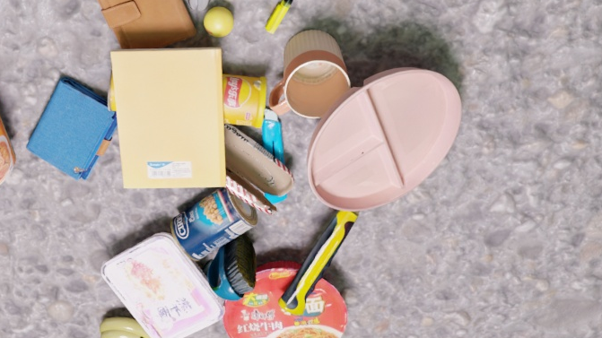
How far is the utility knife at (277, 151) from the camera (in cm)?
119.8
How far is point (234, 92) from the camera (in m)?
1.094
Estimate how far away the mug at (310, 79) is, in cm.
108.6
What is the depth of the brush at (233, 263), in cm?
121.9
